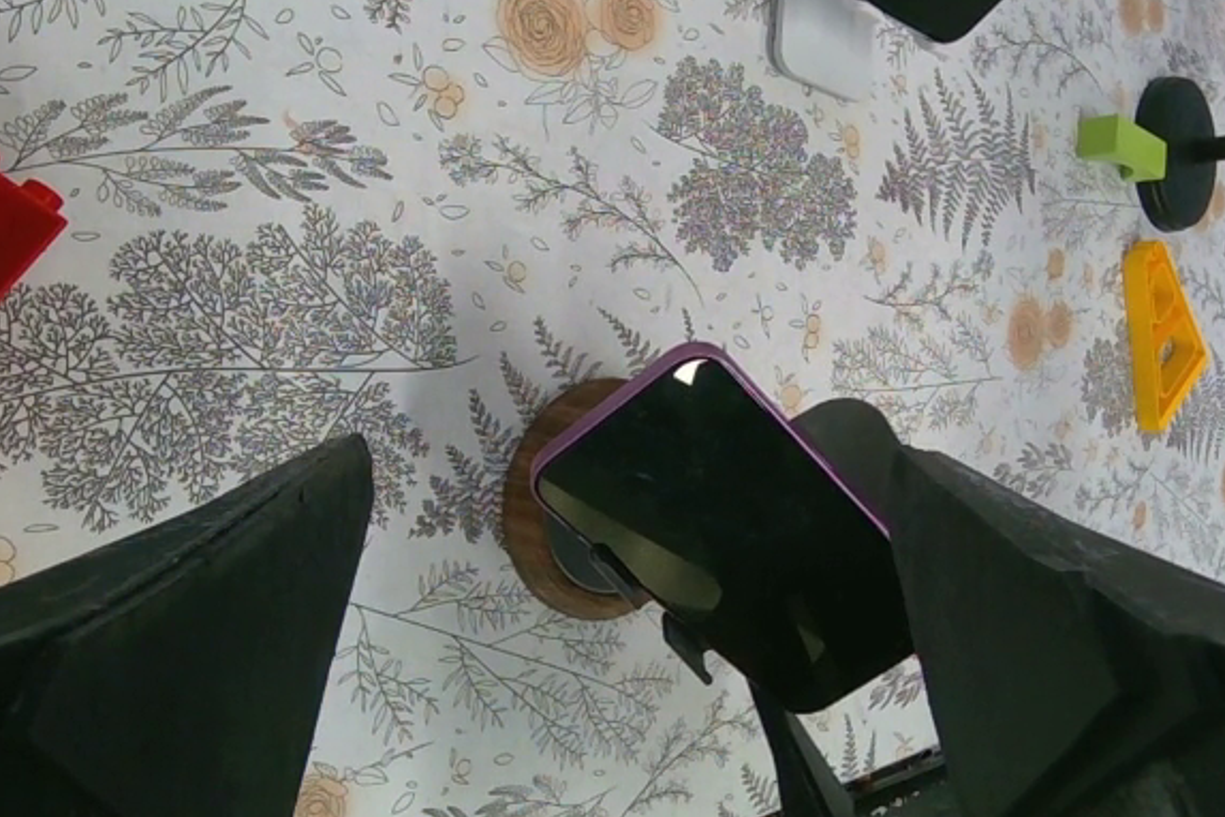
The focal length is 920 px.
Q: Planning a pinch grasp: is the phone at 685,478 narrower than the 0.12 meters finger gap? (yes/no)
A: yes
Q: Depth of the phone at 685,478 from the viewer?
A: 0.269 meters
